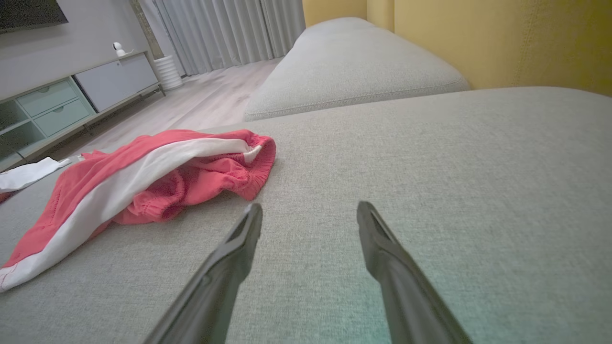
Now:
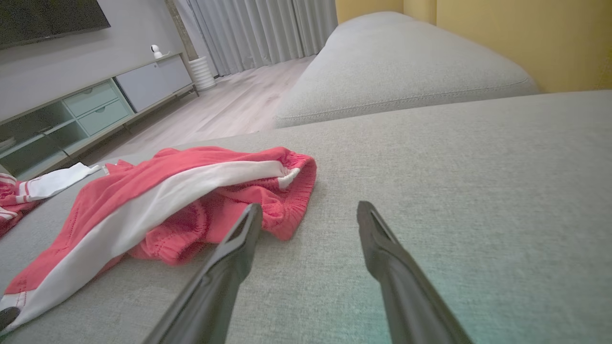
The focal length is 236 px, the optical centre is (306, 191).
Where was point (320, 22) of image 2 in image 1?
[289, 25]
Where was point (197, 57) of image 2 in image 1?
[163, 56]
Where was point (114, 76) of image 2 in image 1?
[73, 74]
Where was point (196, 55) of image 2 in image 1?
[161, 54]
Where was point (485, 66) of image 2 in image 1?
[426, 69]
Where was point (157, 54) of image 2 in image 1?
[119, 52]
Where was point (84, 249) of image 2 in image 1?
[77, 214]
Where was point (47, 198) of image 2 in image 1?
[17, 191]
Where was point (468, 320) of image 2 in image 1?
hidden
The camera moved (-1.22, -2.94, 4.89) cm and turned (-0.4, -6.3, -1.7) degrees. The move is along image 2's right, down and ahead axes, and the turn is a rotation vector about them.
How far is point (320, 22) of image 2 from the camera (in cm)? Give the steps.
Match in image 1: (289, 25)
Lens distortion: small
With the camera's turn undone = (289, 25) rotated by (0.4, 6.3, 1.7) degrees = (320, 23)
Disparity in y = 23 − 22 = 1 px, too small to triangulate
Depth ≈ 301.0 cm
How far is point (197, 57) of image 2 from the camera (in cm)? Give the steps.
Match in image 1: (163, 56)
Lens distortion: small
With the camera's turn undone = (163, 56) rotated by (0.4, 6.3, 1.7) degrees = (200, 58)
Disparity in x = 200 − 197 = 3 px, too small to triangulate
Depth ≈ 302.2 cm
